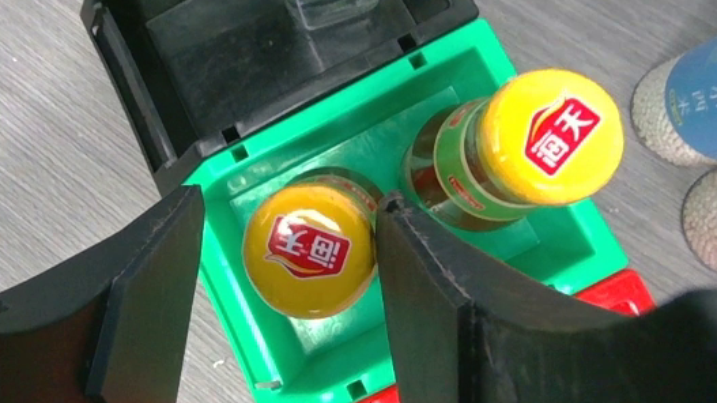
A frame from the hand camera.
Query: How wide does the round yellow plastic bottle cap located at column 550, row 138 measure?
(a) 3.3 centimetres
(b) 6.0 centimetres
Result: a
